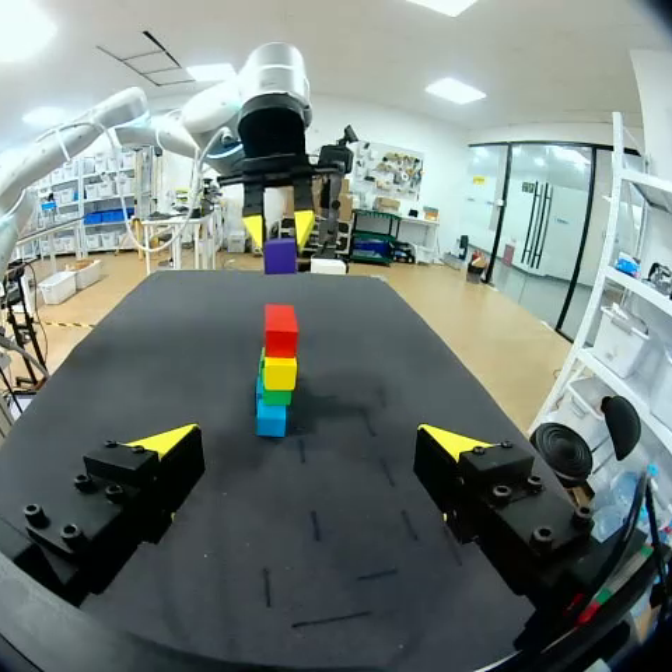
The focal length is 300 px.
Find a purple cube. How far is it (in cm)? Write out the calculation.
Location: (280, 248)
Edge pixels: (280, 238), (280, 273)
Apparent size = 273 − 238 = 35 px
True size ≈ 3.3 cm
Depth = focal length × true size ÷ apparent size = 300 × 3.3 ÷ 35 = 28.3 cm
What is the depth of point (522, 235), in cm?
325.0
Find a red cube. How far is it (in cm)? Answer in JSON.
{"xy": [280, 328], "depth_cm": 27.9}
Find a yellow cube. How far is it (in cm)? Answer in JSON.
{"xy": [280, 370], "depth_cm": 28.0}
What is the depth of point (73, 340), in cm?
164.0
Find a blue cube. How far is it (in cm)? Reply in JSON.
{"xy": [272, 416], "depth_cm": 29.4}
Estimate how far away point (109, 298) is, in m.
2.302
